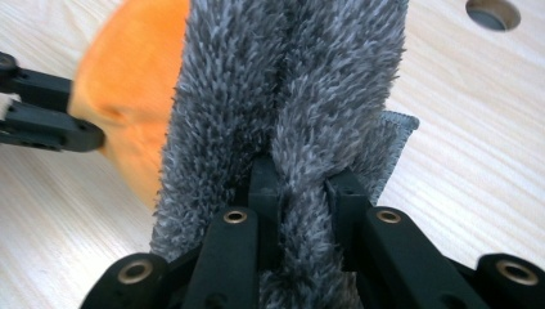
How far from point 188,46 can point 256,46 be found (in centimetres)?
1.9

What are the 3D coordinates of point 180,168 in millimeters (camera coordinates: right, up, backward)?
(-29, -4, -91)

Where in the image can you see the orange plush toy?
[130,84]

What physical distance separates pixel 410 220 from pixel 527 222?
184 millimetres

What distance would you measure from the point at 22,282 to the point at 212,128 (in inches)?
7.03

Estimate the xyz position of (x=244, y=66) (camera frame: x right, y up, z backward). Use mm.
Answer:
(-8, 25, -80)

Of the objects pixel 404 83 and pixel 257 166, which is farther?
pixel 404 83

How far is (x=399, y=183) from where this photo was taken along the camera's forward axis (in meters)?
0.197

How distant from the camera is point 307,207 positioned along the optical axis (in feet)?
0.265

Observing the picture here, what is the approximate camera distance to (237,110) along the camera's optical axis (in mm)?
85

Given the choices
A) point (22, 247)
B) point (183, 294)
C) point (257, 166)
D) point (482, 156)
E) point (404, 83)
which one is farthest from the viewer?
point (404, 83)

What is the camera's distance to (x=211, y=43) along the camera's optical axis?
3.01 inches

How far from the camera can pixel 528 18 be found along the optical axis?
0.263 m

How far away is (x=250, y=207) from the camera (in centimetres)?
7.8

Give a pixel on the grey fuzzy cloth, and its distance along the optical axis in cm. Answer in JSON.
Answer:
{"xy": [289, 97], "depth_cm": 8.5}

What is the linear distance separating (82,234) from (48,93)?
3.54 inches

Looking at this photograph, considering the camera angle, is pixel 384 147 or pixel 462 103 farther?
pixel 462 103

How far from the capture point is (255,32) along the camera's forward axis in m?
0.077

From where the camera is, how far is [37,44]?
0.242 m
